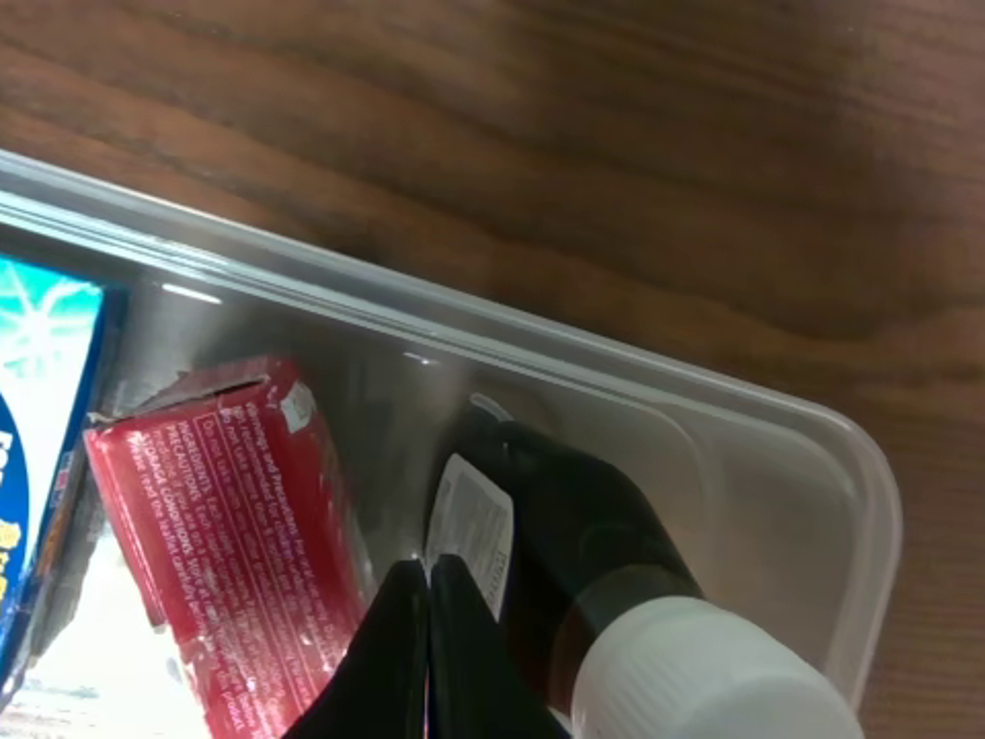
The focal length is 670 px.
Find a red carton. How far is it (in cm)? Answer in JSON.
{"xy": [239, 522], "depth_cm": 10.3}
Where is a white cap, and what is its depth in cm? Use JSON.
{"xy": [704, 682], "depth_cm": 7.5}
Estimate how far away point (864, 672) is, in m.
0.219
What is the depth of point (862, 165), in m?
0.204
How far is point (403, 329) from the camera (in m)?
0.180
